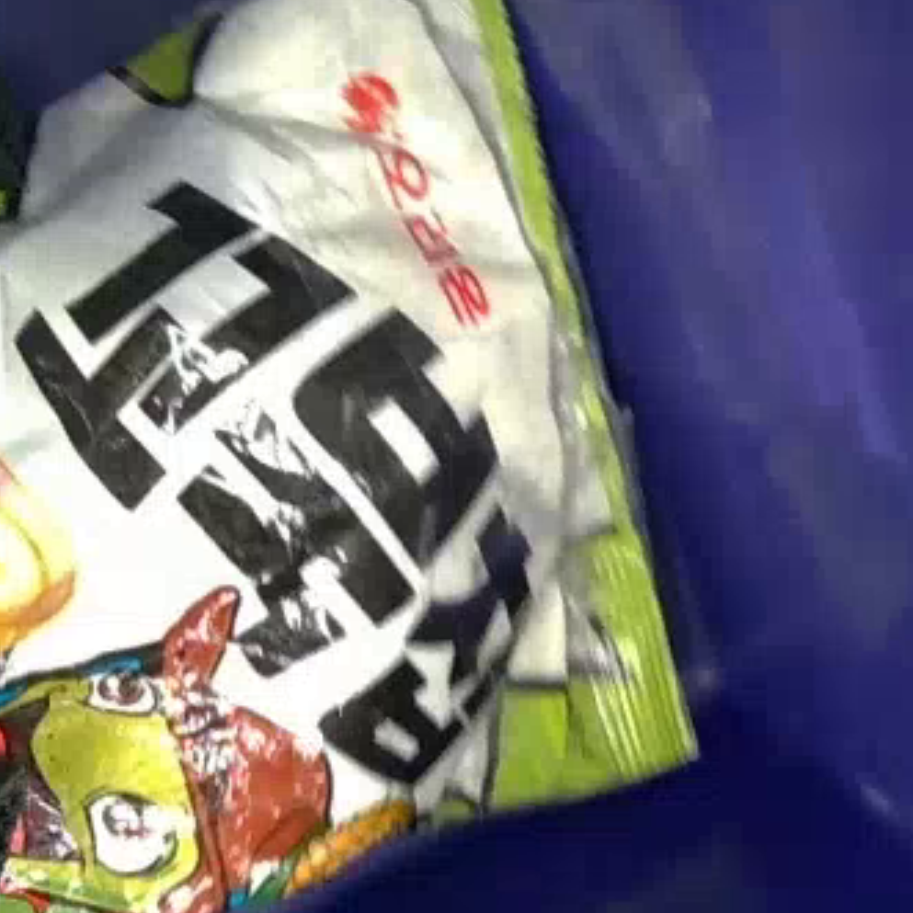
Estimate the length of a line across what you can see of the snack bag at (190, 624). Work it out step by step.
Actual size: about 12.4 cm
Edges: (16, 205), (301, 890)
Size in pixels = sqrt((301 - 16)^2 + (890 - 205)^2) = 742 px
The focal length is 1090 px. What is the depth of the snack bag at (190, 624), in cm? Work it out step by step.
Depth = focal length * actual size / size in pixels = 1090 * 12.4 / 742 = 18.2 cm
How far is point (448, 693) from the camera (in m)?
0.191
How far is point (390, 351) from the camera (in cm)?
17.8
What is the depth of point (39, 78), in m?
0.199
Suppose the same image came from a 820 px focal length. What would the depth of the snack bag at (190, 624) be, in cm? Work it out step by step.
Depth = focal length * actual size / size in pixels = 820 * 12.4 / 742 = 13.7 cm
